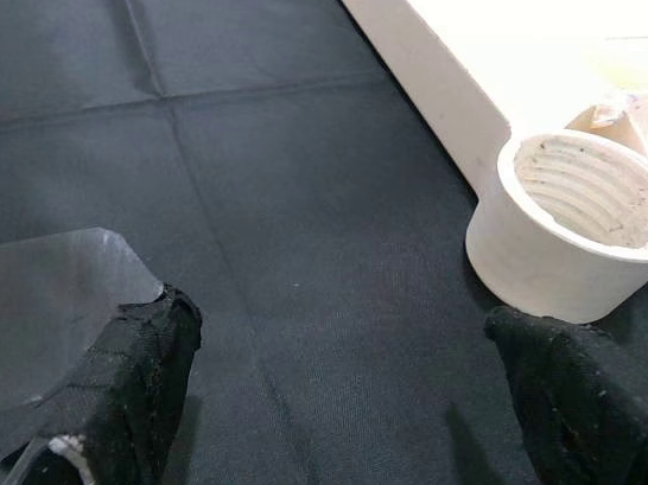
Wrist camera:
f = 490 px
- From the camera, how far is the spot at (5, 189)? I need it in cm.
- 18.5 cm
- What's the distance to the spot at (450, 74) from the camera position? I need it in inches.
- 8.7 in
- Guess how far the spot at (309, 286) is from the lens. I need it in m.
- 0.163 m
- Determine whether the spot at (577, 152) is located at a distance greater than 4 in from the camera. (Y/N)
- Y
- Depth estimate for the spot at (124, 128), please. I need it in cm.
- 21.8 cm
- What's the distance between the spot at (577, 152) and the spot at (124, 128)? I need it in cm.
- 18.6 cm
